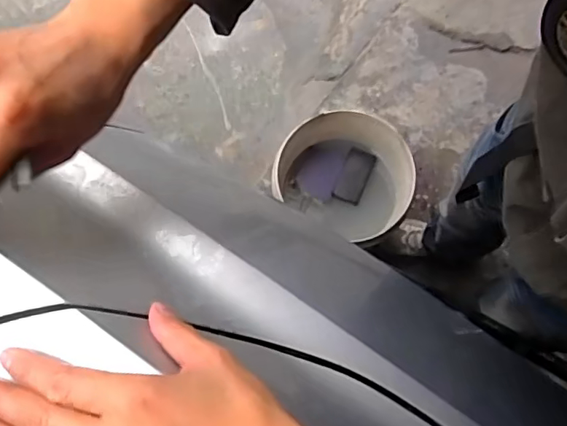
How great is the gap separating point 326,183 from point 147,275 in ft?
3.03

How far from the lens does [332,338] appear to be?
1.282ft

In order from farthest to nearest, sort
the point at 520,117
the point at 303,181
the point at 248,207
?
1. the point at 248,207
2. the point at 303,181
3. the point at 520,117

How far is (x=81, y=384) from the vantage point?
25.8 cm

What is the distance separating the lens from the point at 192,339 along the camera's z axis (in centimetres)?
29.2

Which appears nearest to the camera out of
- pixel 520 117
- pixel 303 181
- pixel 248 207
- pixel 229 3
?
pixel 229 3

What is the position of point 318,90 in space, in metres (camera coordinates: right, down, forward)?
(0.104, -0.366, 1.567)

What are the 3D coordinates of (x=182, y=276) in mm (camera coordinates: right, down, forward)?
(-74, 47, 383)

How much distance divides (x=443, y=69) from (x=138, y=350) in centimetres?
148.0

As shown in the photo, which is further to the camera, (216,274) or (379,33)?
(379,33)

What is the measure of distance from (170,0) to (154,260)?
179mm

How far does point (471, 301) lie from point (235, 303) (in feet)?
3.73

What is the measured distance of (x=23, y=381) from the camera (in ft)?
0.89

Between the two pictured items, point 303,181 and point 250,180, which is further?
point 250,180

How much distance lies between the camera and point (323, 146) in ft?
4.28

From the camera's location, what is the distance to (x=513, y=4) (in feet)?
5.15

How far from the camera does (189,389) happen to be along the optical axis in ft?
0.86

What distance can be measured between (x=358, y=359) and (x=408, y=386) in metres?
0.04

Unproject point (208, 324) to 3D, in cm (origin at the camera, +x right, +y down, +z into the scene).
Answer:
(-5.4, 7.9, 37.1)

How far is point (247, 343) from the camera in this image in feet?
1.21

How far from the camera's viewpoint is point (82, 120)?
303mm

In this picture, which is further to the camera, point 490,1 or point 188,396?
point 490,1

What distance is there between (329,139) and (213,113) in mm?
379
